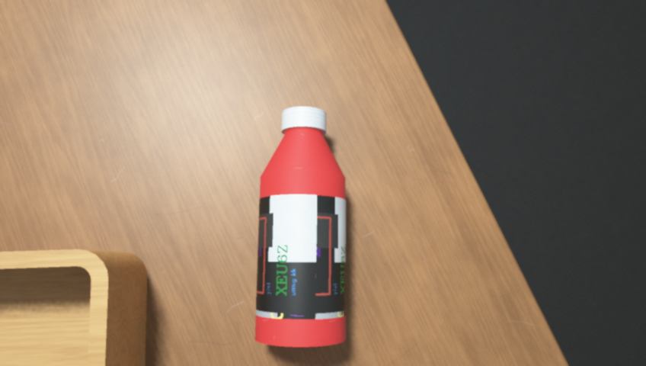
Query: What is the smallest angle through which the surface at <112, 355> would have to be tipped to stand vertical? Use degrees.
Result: 0°
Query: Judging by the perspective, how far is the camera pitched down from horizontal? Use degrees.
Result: 80°
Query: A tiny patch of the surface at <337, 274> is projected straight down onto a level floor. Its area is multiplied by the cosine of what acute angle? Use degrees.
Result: 52°
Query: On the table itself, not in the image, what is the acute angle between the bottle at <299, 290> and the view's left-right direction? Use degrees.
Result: 89°
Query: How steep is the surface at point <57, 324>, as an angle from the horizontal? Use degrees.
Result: 0°
